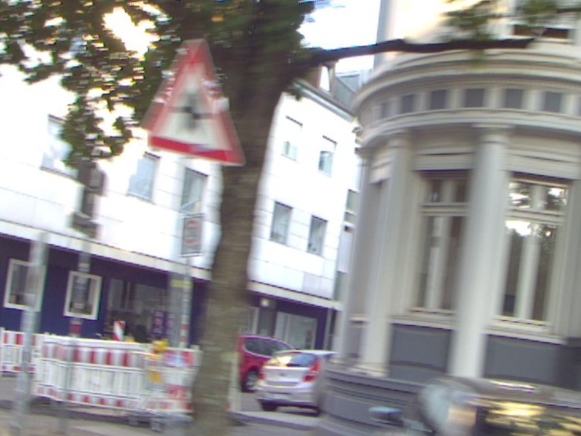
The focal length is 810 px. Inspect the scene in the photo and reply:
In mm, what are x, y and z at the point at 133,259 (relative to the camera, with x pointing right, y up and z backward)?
(-4588, -1199, -23953)

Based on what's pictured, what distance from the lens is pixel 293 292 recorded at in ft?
99.2

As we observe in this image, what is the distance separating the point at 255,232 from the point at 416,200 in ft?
17.5

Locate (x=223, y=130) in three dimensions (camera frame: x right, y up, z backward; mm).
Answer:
(-450, 556, -5672)

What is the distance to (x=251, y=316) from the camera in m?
7.27

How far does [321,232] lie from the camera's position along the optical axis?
1372 inches

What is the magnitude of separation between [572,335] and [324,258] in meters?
23.9

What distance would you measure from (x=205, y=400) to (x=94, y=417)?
17.8 ft

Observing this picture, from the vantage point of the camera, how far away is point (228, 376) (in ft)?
23.1

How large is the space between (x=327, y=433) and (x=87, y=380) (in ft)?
12.7

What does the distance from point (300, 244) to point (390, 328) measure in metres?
21.4

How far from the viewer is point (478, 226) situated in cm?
1109

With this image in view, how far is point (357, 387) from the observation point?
38.5 ft

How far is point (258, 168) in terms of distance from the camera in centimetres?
710

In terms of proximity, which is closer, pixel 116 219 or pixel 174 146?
pixel 174 146

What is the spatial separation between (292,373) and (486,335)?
729 cm

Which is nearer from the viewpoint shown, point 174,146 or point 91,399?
point 174,146

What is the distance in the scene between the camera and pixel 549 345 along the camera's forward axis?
35.8 feet

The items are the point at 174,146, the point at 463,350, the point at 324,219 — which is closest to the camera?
the point at 174,146

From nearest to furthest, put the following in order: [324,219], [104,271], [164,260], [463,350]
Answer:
[463,350]
[104,271]
[164,260]
[324,219]

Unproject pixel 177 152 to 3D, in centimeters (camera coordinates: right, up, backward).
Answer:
(-72, 39, -534)

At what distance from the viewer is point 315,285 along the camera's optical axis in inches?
1341

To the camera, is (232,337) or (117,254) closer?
(232,337)
